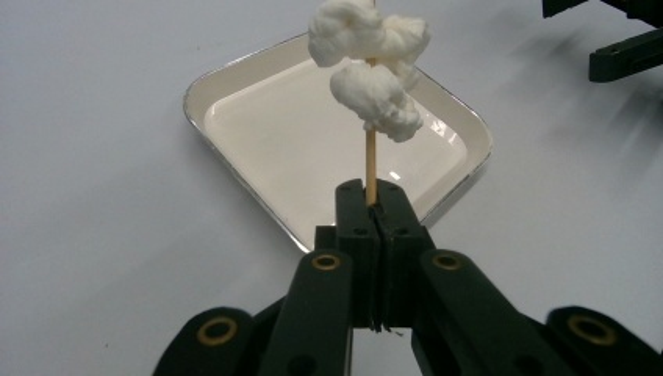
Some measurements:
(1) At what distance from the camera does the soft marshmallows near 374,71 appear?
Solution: Roughly 93 mm.
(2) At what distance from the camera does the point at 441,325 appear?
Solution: Roughly 61 mm.
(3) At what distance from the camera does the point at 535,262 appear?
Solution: Roughly 193 mm.
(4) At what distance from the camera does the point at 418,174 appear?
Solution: Roughly 211 mm.
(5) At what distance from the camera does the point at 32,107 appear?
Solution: Roughly 195 mm.
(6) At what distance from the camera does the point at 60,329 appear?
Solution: Roughly 140 mm.
